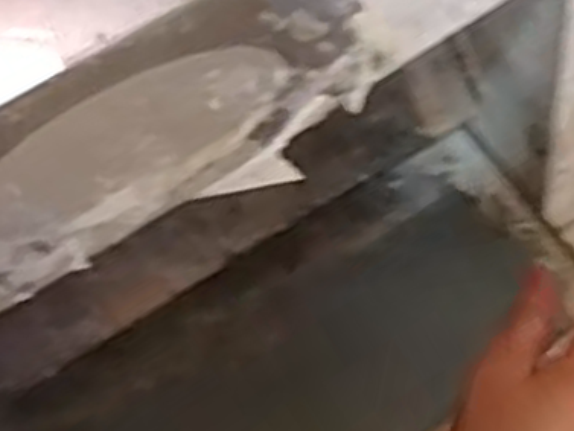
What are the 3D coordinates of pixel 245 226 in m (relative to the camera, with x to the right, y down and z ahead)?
(-0.019, 0.006, 0.548)

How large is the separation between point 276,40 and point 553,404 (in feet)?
0.603

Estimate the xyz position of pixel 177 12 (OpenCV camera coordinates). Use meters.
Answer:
(-0.028, -0.055, 0.293)

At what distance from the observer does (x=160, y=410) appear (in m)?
0.550

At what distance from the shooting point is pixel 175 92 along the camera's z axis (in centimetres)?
31.7

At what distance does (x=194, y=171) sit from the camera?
349 mm

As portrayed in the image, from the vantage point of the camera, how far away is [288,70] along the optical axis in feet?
1.112

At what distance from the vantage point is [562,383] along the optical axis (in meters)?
0.403

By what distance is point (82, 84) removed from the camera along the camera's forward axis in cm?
29.4

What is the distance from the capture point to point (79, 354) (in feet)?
1.772

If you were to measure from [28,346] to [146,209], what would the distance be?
20.8 centimetres

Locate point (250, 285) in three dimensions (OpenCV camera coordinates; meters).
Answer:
(-0.018, 0.038, 0.578)

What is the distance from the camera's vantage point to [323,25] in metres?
0.331

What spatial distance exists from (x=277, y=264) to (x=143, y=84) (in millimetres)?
284

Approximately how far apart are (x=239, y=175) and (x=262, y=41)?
6.1 centimetres

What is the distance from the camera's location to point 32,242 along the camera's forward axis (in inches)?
13.14
